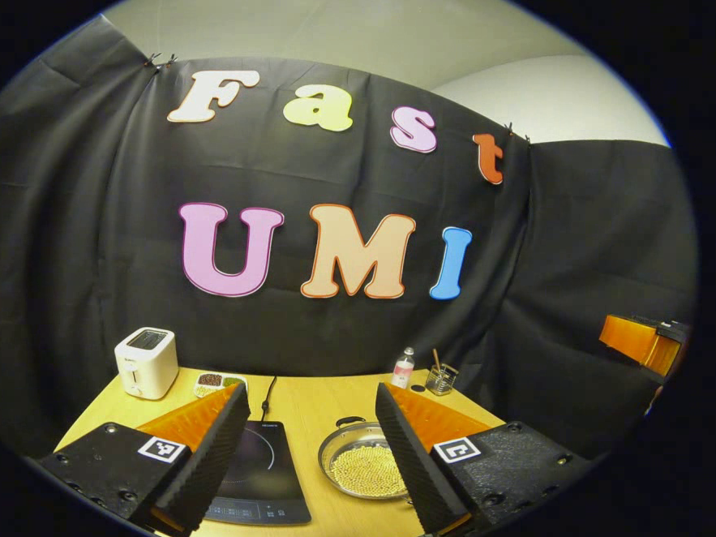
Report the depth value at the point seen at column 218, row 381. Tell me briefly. About 59.9 cm from the camera.
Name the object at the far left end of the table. It is a white toaster.
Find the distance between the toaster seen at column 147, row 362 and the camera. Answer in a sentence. I'd say 40.1 cm.
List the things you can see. Gripper fingers, toaster, induction cooktop, pan of small yellowish pieces, bottle, cable, small container, wire holder, table, black curtain, colourful letters
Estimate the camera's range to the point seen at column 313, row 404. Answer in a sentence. I'd say 61.9 cm.
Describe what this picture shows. A two-fingered gripper faces a wooden table with kitchen items on it, in front of a black curtain with colourful letters.
